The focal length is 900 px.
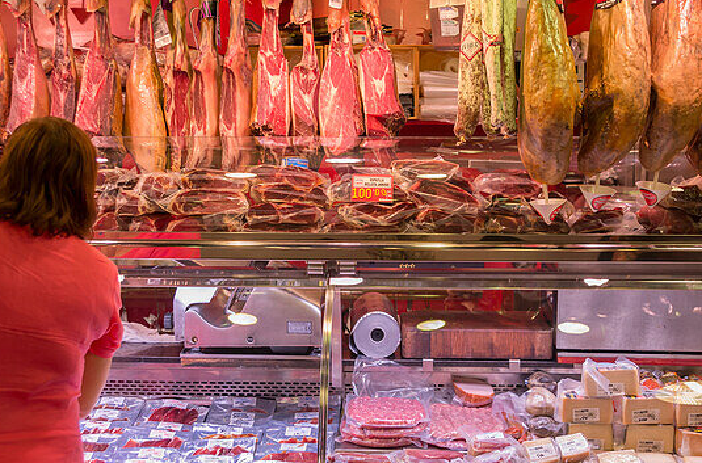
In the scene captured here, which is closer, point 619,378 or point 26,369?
point 26,369

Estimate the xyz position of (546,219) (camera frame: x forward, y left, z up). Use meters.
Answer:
(3.11, -0.67, 0.04)

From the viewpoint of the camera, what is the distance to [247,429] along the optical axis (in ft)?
10.9

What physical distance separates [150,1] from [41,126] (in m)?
1.36

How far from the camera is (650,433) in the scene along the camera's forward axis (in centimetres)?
316

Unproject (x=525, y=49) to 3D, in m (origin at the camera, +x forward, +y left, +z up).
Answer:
(2.85, -0.55, 0.58)

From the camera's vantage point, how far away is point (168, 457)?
3.15 m

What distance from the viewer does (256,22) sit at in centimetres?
438

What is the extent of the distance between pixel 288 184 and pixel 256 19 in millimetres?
1503

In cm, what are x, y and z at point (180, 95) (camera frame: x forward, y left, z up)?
(350, 67, 54)

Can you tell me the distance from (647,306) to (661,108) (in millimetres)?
912

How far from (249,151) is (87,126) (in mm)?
635

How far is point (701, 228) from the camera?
10.1ft

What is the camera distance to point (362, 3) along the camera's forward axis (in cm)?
350

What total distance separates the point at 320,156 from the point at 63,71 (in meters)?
1.05

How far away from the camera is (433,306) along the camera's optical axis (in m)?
3.34

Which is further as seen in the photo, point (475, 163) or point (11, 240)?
point (475, 163)

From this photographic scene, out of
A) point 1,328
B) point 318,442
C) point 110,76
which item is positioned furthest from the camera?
point 110,76

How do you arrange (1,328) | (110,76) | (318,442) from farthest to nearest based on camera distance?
(110,76) > (318,442) > (1,328)

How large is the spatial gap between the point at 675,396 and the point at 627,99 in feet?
3.63

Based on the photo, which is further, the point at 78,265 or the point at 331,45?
the point at 331,45

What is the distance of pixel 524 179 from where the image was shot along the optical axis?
3324 millimetres

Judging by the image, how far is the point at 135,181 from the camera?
335 cm
